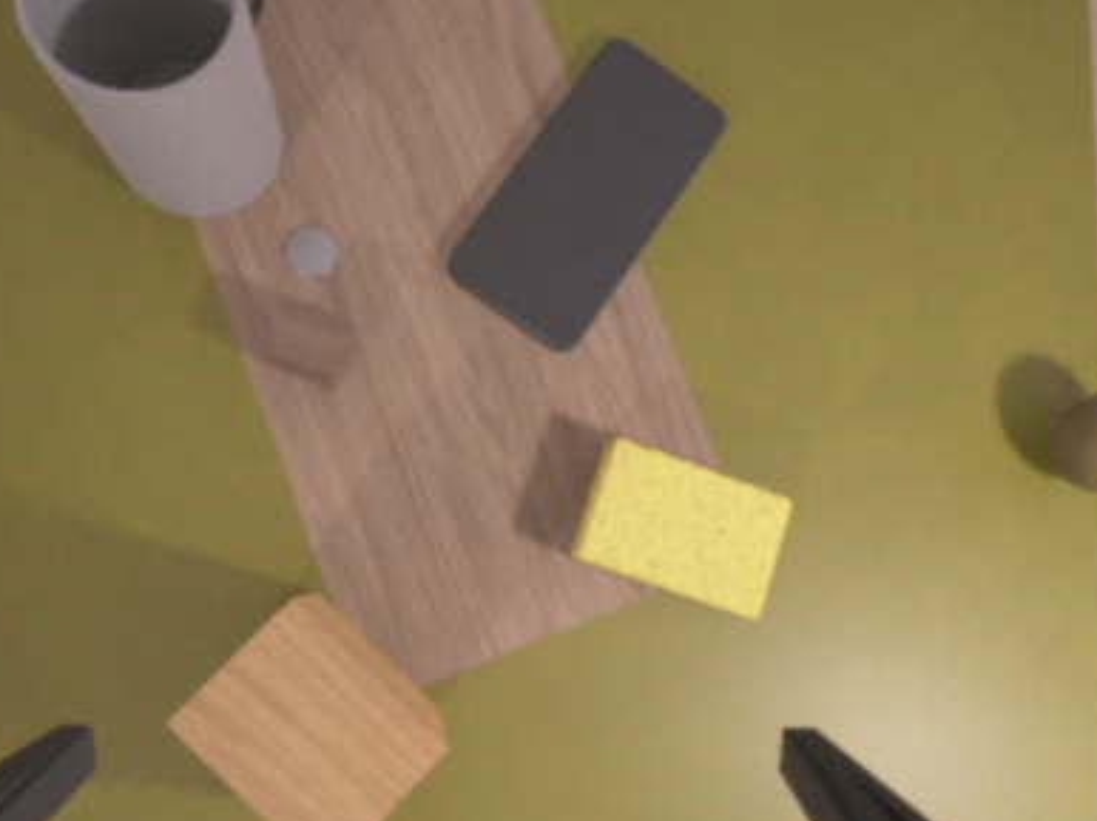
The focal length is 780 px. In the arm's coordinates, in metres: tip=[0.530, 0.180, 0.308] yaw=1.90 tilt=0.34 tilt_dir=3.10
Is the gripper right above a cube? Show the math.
Cube: pixel (314, 345)
Where the gripper would land: (415, 625)
Offset right in the image ~ -0.046 m
Offset up in the image ~ 0.125 m
Image right, in the arm's axes = (cos(yaw), sin(yaw)) = (cos(1.90), sin(1.90)) = (-0.323, 0.946)
Image up, in the arm's axes = (-sin(yaw), cos(yaw)) = (-0.946, -0.323)
Move = offset right * image right + offset up * image up = -0.046 * (-0.323, 0.946) + 0.125 * (-0.946, -0.323) = (-0.103, -0.084) m
Target = tip + move = (0.530, 0.180) + (-0.103, -0.084) = (0.427, 0.096) m
Length of the move = sqrt((-0.103)**2 + (-0.084)**2) = 0.133 m
Lined up (within 0.02 m)? 0.133 >= 0.02, so no
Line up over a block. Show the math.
Block: pixel (314, 731)
Where the gripper would land: (415, 625)
Offset right in the image ~ -0.036 m
Offset up in the image ~ -0.031 m
Image right, in the arm's axes = (cos(yaw), sin(yaw)) = (cos(1.90), sin(1.90)) = (-0.323, 0.946)
Image up, in the arm's axes = (-sin(yaw), cos(yaw)) = (-0.946, -0.323)
Move = offset right * image right + offset up * image up = -0.036 * (-0.323, 0.946) + (-0.031) * (-0.946, -0.323) = (0.041, -0.024) m
Target = tip + move = (0.530, 0.180) + (0.041, -0.024) = (0.571, 0.156) m
Length of the move = sqrt(0.041**2 + (-0.024)**2) = 0.048 m
Lined up before the move (within 0.02 m)? 0.048 >= 0.02, so no
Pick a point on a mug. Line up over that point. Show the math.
Mug: pixel (149, 29)
Where the gripper would land: (415, 625)
Offset right in the image ~ -0.122 m
Offset up in the image ~ 0.266 m
Image right, in the arm's axes = (cos(yaw), sin(yaw)) = (cos(1.90), sin(1.90)) = (-0.323, 0.946)
Image up, in the arm's axes = (-sin(yaw), cos(yaw)) = (-0.946, -0.323)
Move = offset right * image right + offset up * image up = -0.122 * (-0.323, 0.946) + 0.266 * (-0.946, -0.323) = (-0.212, -0.201) m
Target = tip + move = (0.530, 0.180) + (-0.212, -0.201) = (0.318, -0.021) m
Length of the move = sqrt((-0.212)**2 + (-0.201)**2) = 0.292 m
Lined up before the move (within 0.02 m)? 0.292 >= 0.02, so no
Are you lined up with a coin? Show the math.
Coin: pixel (311, 254)
Where the gripper would land: (415, 625)
Offset right in the image ~ -0.052 m
Offset up in the image ~ 0.176 m
Image right, in the arm's axes = (cos(yaw), sin(yaw)) = (cos(1.90), sin(1.90)) = (-0.323, 0.946)
Image up, in the arm's axes = (-sin(yaw), cos(yaw)) = (-0.946, -0.323)
Move = offset right * image right + offset up * image up = -0.052 * (-0.323, 0.946) + 0.176 * (-0.946, -0.323) = (-0.150, -0.106) m
Target = tip + move = (0.530, 0.180) + (-0.150, -0.106) = (0.380, 0.074) m
Length of the move = sqrt((-0.150)**2 + (-0.106)**2) = 0.184 m
Lined up (within 0.02 m)? 0.184 >= 0.02, so no
